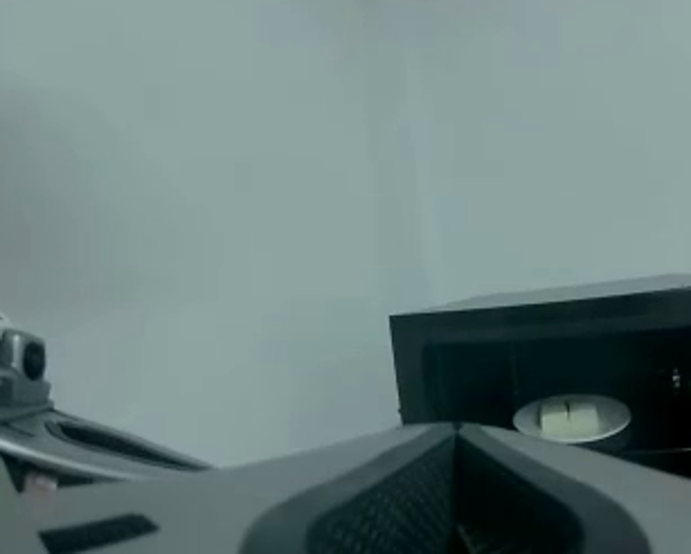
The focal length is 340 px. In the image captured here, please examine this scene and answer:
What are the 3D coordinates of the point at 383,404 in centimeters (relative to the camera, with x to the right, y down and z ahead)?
(8.4, 32.0, 83.9)

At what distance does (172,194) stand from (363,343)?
51.0 centimetres

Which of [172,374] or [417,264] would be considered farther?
[417,264]

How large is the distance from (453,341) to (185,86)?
645 mm

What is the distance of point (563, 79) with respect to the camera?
612 mm

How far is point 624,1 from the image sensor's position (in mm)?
489

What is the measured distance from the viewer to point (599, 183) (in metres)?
0.572

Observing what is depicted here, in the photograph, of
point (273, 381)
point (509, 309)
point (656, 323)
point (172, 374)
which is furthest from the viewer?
point (273, 381)

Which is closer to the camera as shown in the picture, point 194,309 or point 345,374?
point 194,309

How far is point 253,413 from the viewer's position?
0.620m

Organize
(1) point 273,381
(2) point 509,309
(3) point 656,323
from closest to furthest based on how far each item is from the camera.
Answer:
(3) point 656,323 → (2) point 509,309 → (1) point 273,381

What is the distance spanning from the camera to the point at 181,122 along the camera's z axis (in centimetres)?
59.7

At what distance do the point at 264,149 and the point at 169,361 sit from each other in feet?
1.424

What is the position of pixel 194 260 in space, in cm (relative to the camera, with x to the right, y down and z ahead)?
(-25.7, -2.7, 59.9)

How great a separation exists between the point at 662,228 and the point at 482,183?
0.431m

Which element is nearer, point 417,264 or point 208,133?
point 208,133

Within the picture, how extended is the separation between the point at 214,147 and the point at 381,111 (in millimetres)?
497

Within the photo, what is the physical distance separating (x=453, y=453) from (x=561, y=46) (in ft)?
3.051

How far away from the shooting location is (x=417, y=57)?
0.882 metres

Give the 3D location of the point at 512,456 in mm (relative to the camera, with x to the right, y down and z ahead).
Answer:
(43, 51, 80)

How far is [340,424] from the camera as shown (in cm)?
74.1

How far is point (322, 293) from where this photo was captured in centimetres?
77.2

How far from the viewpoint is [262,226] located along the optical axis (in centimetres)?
69.1
